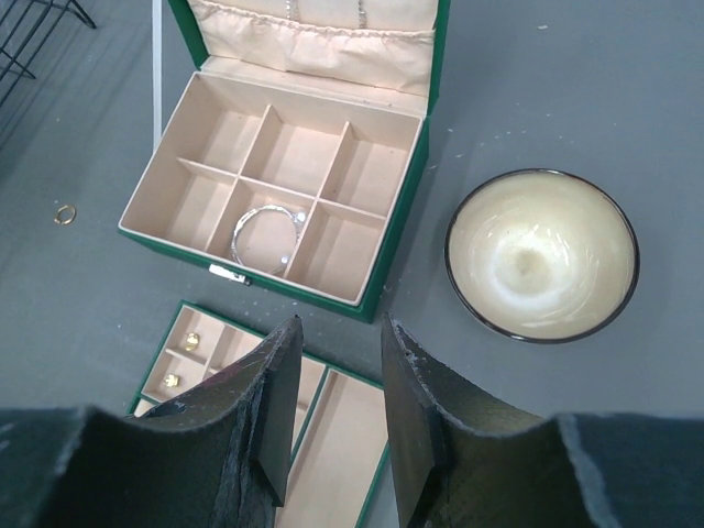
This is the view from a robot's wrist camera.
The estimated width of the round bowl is 13.0 centimeters.
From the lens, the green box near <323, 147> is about 42.3 centimeters away.
